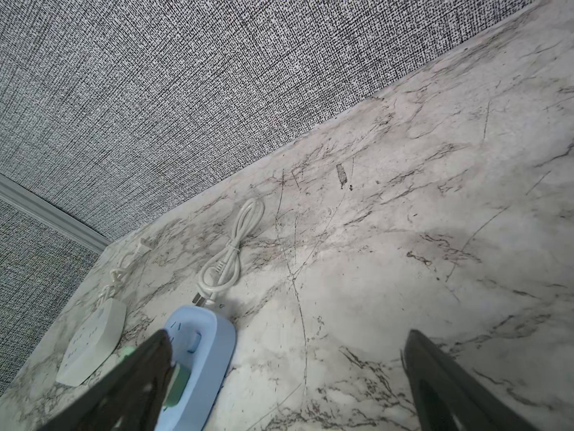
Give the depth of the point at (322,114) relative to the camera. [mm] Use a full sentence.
From the viewpoint of this photo, the point at (322,114) is 441 millimetres away.
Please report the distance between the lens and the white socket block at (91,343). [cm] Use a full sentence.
The z-distance from the camera to the white socket block at (91,343) is 36.0 centimetres.
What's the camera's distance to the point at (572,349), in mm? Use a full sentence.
The range from the camera to the point at (572,349) is 117 millimetres.
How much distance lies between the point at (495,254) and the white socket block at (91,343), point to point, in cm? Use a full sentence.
The distance of the point at (495,254) from the white socket block at (91,343) is about 49.1 centimetres.
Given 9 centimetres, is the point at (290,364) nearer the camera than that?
No.
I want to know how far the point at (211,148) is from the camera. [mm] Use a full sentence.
The distance between the lens and the point at (211,148) is 530 millimetres.
